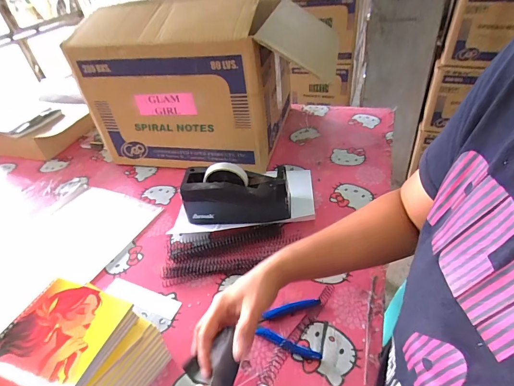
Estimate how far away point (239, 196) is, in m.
0.59
